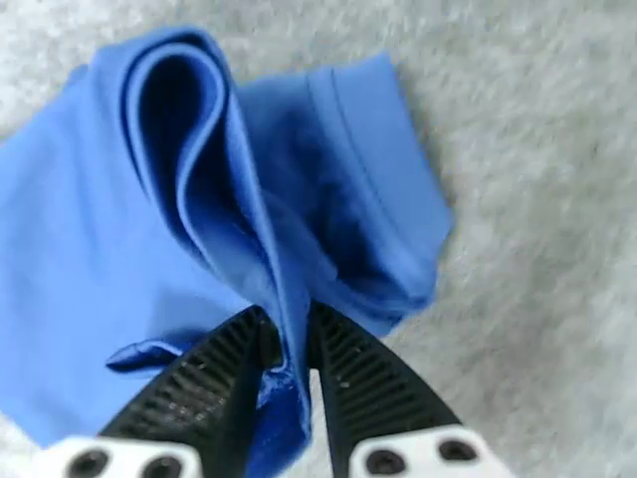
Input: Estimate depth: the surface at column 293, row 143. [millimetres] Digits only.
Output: 145
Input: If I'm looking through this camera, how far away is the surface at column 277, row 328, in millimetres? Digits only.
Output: 117
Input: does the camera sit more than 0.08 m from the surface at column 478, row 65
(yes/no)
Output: Yes
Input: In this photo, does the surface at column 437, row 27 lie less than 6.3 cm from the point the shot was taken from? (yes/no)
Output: No
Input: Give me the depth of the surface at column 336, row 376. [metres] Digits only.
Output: 0.094
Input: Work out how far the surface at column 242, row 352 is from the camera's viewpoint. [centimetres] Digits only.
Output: 10.3
